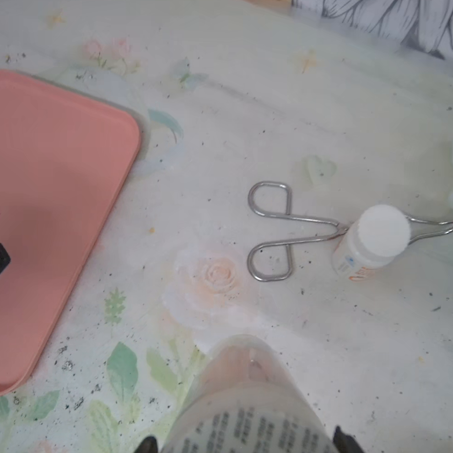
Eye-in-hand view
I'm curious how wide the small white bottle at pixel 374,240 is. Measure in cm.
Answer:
About 4.0 cm.
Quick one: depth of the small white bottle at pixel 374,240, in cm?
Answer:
24.3 cm from the camera.
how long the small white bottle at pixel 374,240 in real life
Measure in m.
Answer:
It comes to about 0.080 m.
